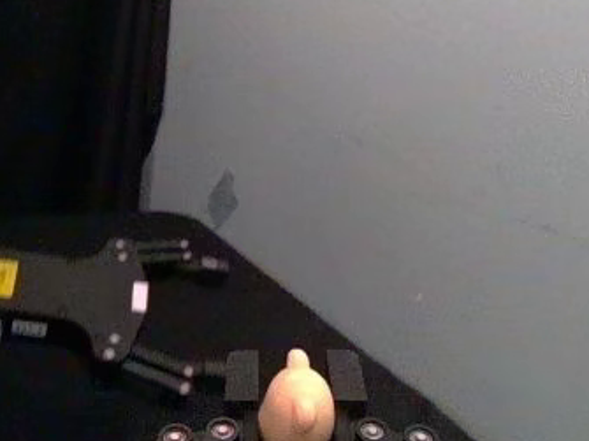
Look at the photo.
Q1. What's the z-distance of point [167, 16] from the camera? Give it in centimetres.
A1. 94.7

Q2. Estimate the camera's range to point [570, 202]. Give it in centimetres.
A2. 48.4

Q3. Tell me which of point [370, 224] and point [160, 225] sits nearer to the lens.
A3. point [370, 224]

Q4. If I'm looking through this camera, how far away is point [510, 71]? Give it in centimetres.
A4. 51.2

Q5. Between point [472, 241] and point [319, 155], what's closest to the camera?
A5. point [472, 241]

